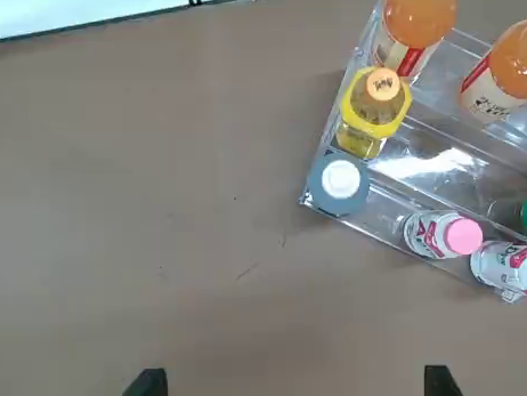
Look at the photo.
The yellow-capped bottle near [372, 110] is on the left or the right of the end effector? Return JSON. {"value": "right"}
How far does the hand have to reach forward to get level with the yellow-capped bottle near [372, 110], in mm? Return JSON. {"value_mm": 247}
